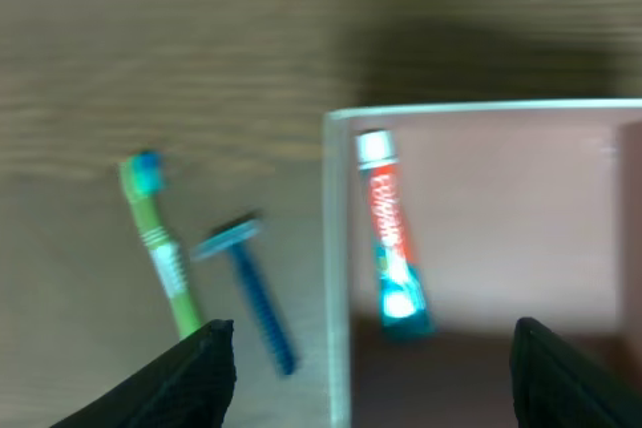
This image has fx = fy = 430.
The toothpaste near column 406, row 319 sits 23 centimetres from the gripper's fingertips.
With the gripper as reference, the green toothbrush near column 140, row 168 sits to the left.
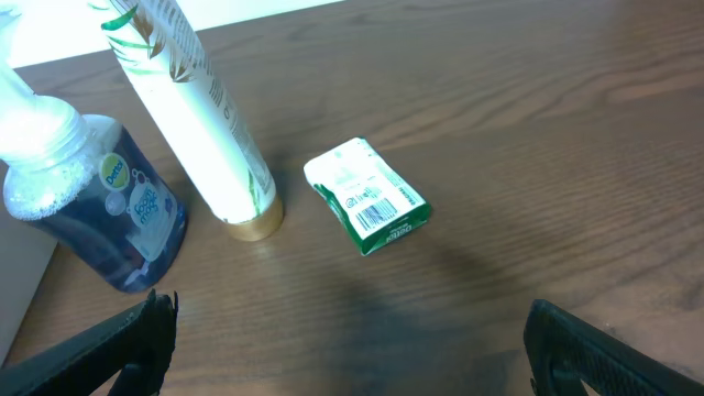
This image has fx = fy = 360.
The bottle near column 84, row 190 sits 18 centimetres from the gripper's fingertips.
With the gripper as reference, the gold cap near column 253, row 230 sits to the left.
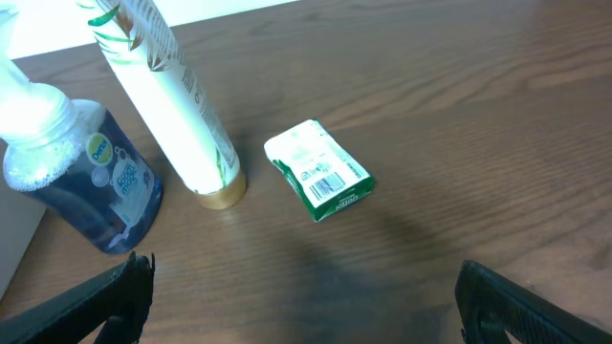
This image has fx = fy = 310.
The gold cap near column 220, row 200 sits 18 centimetres from the gripper's fingertips.
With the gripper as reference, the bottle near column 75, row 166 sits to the left.
